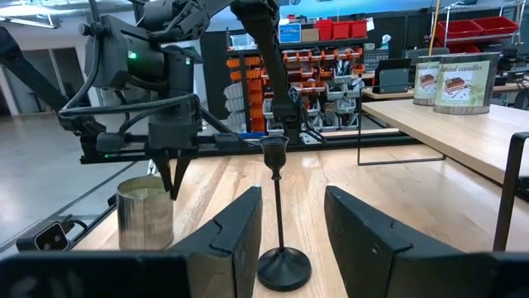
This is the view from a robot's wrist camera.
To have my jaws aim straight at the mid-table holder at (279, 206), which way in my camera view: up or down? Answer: Go down to aim at the mid-table holder at (279, 206).
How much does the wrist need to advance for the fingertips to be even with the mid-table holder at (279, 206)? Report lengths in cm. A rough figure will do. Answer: Estimated 16 cm.
